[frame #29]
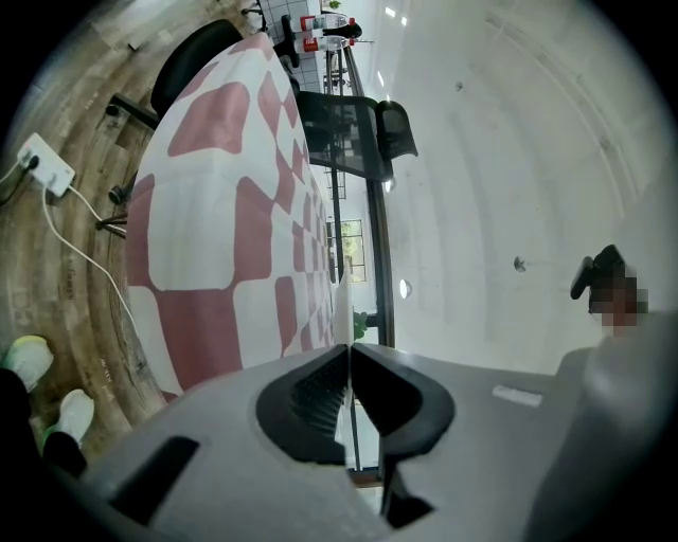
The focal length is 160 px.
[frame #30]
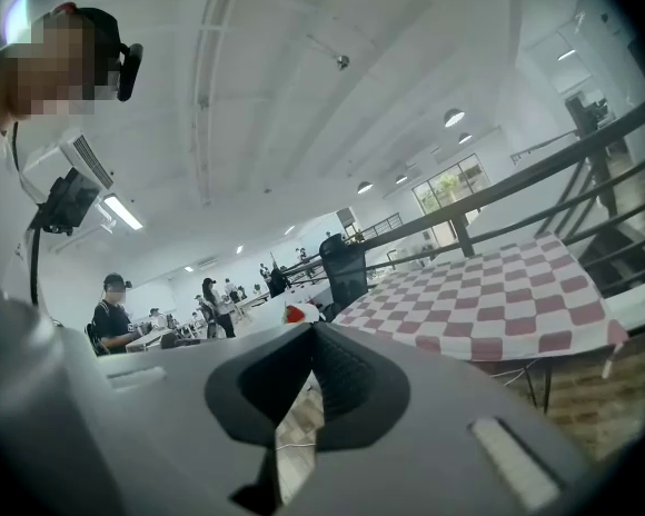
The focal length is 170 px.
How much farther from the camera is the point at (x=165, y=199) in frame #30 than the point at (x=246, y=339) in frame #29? 276.8 cm.
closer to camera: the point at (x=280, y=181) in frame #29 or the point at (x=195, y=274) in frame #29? The point at (x=195, y=274) in frame #29.
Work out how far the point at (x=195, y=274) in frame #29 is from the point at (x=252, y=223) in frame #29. 7.9 cm.
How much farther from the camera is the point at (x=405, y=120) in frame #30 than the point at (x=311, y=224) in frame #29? 332.2 cm.
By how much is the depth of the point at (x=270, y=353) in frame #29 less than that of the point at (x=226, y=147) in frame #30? 248.1 cm.
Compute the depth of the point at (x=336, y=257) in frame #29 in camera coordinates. 82.7 cm.
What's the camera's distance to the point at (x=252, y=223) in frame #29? 14.2 cm.
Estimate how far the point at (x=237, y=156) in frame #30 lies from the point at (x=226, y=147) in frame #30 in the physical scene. 40.2 cm.
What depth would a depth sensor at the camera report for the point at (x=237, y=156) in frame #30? 304.1 cm.
